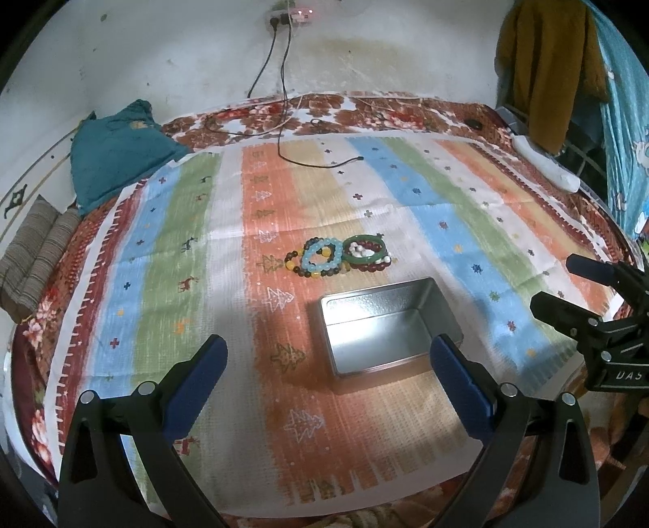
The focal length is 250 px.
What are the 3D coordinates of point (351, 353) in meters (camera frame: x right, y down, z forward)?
(0.027, 0.100, 0.280)

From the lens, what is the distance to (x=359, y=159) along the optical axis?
60.4cm

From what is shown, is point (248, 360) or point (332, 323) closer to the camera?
point (248, 360)

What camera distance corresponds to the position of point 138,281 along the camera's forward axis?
1.106ft

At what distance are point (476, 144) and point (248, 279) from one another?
1.012 meters

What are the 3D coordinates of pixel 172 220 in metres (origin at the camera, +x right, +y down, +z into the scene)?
(-0.325, -0.099, 0.438)

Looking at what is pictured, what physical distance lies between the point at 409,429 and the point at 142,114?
1268mm

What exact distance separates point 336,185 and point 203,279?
0.336 metres

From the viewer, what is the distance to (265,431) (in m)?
0.212

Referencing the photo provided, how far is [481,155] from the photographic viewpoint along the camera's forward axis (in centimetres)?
73.8

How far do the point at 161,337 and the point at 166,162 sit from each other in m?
0.586

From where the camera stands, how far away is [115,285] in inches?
12.86

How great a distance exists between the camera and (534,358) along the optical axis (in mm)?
253

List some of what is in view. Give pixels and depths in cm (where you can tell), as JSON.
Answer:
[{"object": "open tin box", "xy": [389, 324], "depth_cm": 30.2}, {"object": "beaded bracelets", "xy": [338, 256]}, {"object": "striped cloth", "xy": [405, 194], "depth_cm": 50.3}]

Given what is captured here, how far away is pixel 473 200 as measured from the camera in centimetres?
51.8

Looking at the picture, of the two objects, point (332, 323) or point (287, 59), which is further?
point (287, 59)

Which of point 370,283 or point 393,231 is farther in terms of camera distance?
point 393,231

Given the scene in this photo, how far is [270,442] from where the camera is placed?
204 millimetres
